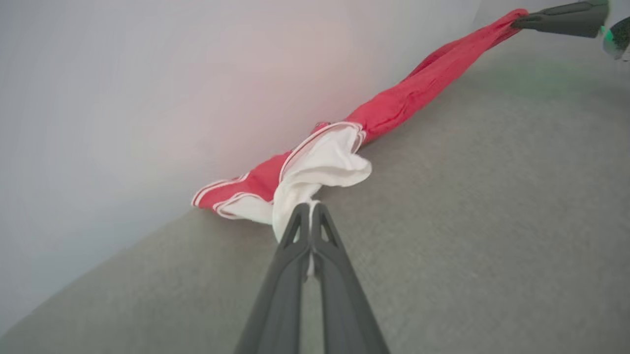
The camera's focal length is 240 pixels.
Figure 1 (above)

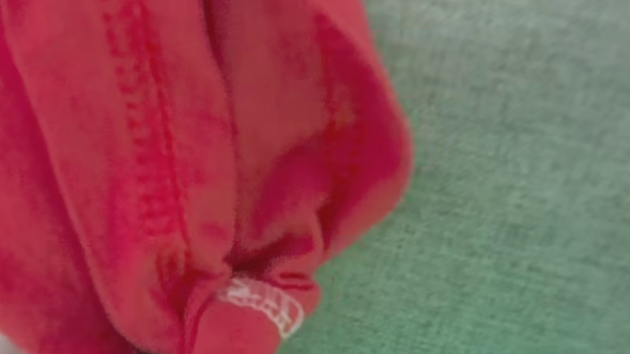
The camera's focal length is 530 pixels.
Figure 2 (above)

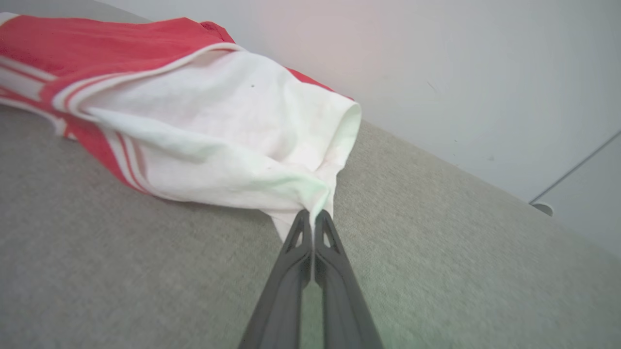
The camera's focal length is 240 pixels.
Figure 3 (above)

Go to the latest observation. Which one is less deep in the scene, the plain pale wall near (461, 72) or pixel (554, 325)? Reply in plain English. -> When the plain pale wall near (461, 72) and pixel (554, 325) are compared by distance to the camera, the closer is pixel (554, 325).
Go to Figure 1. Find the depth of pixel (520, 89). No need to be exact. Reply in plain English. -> The z-distance from the camera to pixel (520, 89) is 12 inches.
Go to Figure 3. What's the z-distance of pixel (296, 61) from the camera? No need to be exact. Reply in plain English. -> Along the camera's viewing axis, pixel (296, 61) is 18 inches out.
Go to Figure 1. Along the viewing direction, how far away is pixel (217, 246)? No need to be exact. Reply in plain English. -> The z-distance from the camera to pixel (217, 246) is 9 inches.
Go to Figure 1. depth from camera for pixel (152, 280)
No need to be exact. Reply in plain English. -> Relative to the camera, pixel (152, 280) sits at a depth of 8 inches.
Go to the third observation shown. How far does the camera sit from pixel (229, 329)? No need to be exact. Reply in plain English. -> Pixel (229, 329) has a depth from the camera of 4 inches.
